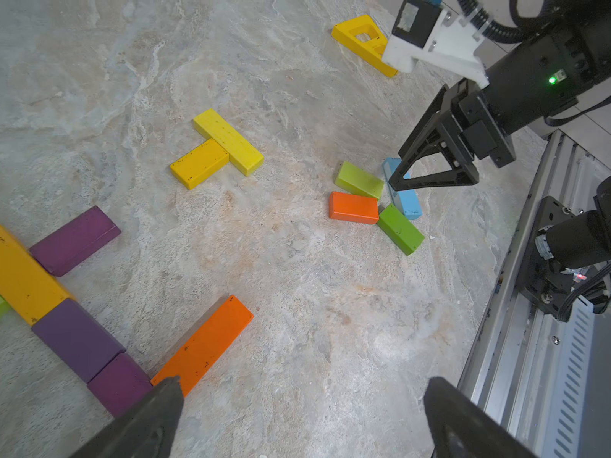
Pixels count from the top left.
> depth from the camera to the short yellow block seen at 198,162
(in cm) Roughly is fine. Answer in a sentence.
The scene depth at the short yellow block seen at 198,162 is 28 centimeters.
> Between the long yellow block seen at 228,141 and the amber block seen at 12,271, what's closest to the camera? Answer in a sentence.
Of the long yellow block seen at 228,141 and the amber block seen at 12,271, the shallower in depth is the amber block.
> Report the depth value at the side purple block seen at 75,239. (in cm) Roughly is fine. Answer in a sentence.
The distance from the camera to the side purple block seen at 75,239 is 22 centimeters.
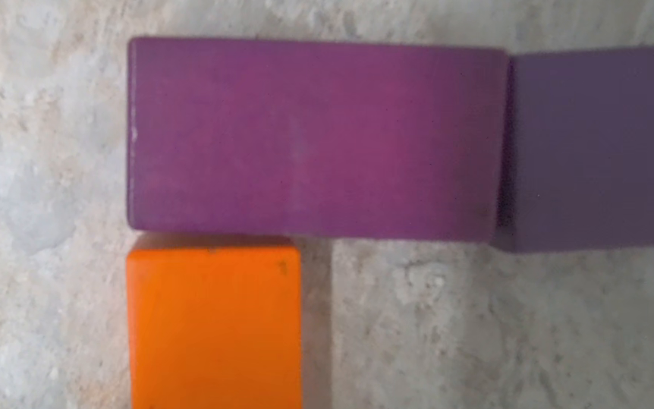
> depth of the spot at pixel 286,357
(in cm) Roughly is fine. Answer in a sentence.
The scene depth at the spot at pixel 286,357 is 8 centimeters.
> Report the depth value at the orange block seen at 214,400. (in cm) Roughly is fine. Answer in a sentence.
The distance from the camera to the orange block seen at 214,400 is 8 centimeters.
